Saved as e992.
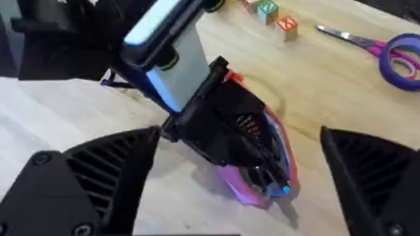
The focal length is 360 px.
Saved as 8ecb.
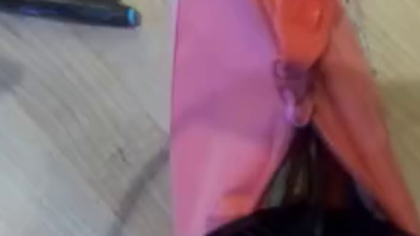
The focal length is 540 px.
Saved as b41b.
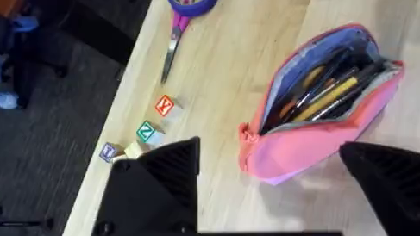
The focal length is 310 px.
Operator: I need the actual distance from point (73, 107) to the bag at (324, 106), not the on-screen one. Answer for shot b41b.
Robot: I'd say 189.6 centimeters.
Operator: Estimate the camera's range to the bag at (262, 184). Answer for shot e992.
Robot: 48.8 centimeters from the camera.
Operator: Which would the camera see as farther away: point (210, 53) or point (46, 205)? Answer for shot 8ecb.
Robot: Point (46, 205) is further away.
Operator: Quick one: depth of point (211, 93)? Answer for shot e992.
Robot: Estimated at 38.3 centimeters.
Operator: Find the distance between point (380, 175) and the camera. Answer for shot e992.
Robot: It's 13.5 centimeters away.
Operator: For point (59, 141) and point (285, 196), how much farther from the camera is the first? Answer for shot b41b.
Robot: by 154.3 centimeters
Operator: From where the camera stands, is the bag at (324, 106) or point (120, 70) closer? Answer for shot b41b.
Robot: The bag at (324, 106) is closer to the camera.
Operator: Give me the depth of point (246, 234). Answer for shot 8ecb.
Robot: 16.8 centimeters.
